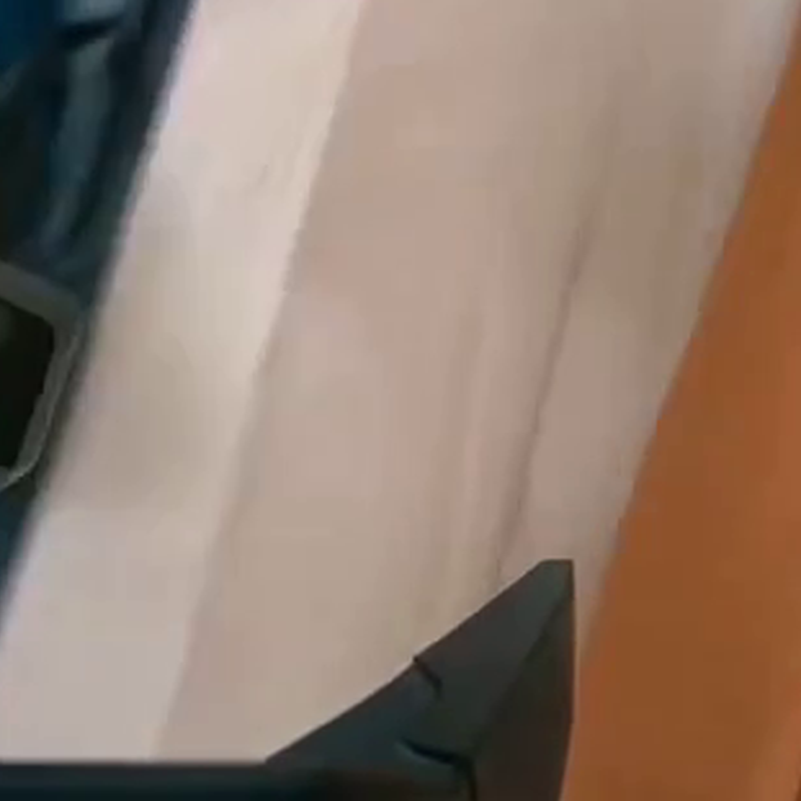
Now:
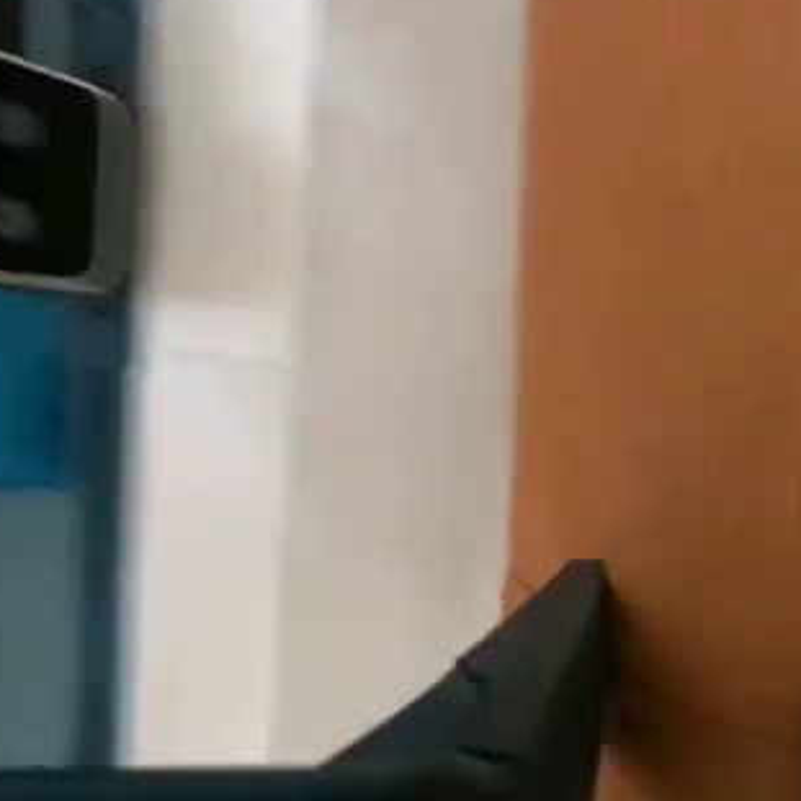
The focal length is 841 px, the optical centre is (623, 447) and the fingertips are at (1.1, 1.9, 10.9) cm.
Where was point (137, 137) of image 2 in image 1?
[79, 356]
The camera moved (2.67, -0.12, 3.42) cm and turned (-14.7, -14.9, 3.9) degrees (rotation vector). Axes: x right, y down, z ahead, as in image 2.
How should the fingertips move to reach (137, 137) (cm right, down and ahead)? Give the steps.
Match in image 1: (79, 356)
Lens distortion: small
With the camera's turn undone = (79, 356) rotated by (14.7, 14.9, -3.9) degrees = (319, 180)
Disparity in x = 319 - 137 = 182 px
Pixels from centre = 319 - 623 = -304 px
Depth = (focal length * move right - pixels from centre * move ahead) / disparity = (841 * 2.67 - (-304) * 3.42) / 182 = (2245.47 - (-1039.68)) / 182 = 3285.15 / 182 = 18.1 cm
Right of the camera = (x - centre x) * depth / focal length = (137 - 623) * 18.1 / 841 = -10.5 cm
Down from the camera = (y - centre y) * depth / focal length = (137 - 447) * 18.1 / 841 = -6.7 cm
Offset = (right, down, depth) - fingertips = (-10.5, -6.7, 18.1) - (1.1, 1.9, 10.9) = (-11.6, -8.6, 7.2) cm
Is that point where the fingertips would close? no
